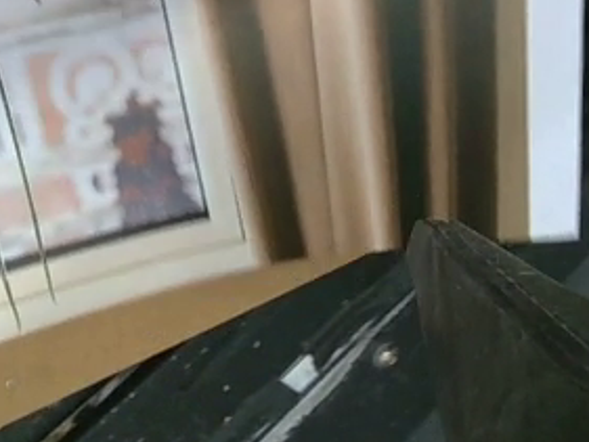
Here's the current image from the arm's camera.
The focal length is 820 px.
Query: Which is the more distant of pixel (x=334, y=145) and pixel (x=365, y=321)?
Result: pixel (x=365, y=321)
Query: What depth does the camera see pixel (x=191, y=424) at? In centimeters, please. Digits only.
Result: 35.1
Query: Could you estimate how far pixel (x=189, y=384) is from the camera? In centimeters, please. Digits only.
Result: 34.6
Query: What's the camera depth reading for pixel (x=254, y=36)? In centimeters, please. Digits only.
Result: 26.1
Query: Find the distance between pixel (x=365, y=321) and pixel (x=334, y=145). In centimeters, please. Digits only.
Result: 12.0
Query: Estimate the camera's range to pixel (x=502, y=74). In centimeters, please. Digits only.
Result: 27.1
